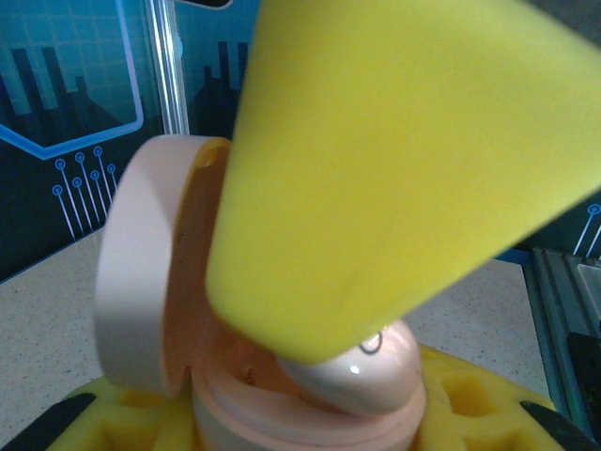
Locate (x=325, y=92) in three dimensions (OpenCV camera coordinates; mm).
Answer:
(2, -10, 28)

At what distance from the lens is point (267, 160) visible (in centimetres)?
3.0

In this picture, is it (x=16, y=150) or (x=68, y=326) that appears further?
(x=16, y=150)

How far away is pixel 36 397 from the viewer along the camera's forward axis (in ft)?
1.192

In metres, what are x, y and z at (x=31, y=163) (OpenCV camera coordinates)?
(-0.411, -0.093, 0.552)

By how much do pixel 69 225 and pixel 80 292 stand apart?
0.602ft

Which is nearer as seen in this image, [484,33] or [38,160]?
[484,33]

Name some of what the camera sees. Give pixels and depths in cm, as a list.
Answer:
- pale pink charging case (282, 418): 4.6 cm

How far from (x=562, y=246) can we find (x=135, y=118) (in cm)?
80.8

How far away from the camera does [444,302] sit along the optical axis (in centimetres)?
50.2

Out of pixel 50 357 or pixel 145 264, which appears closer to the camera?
pixel 145 264

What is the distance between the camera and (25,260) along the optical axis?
57.1cm

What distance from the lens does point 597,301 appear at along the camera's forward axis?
505mm

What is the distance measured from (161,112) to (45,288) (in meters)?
0.420

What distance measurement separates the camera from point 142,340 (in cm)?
4.5

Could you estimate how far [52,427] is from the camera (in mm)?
52

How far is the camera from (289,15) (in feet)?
0.088

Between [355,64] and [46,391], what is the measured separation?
1.541 feet
